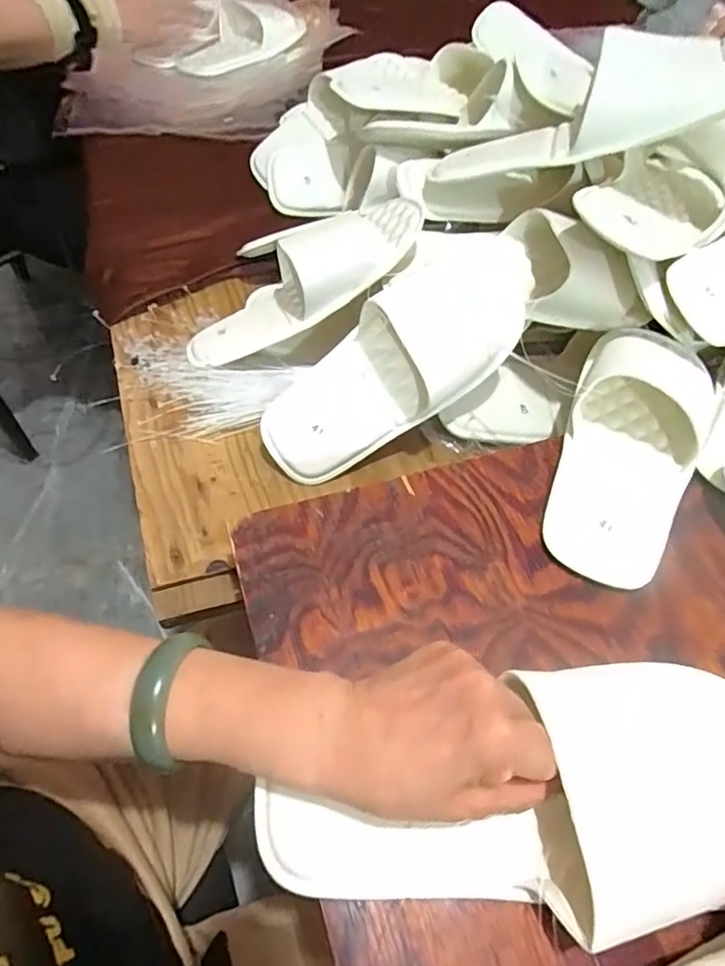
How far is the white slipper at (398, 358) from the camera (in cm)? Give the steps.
Edge pixels: (269, 453), (530, 262)
Physical span parallel to the image plane ≈ 25.6 cm
Span in pixels = √((530 − 269)² + (453 − 262)²) = 323 px
Focal length ≈ 570 px
Distance = focal length × physical span / span in pixels = 570 × 25.6 / 323 = 45.2 cm
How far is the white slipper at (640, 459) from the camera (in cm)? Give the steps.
Edge pixels: (667, 339), (582, 577)
Physical span parallel to the image plane ≈ 18.3 cm
Span in pixels = √((667 − 582)² + (577 − 339)²) = 253 px
Distance = focal length × physical span / span in pixels = 570 × 18.3 / 253 = 41.2 cm
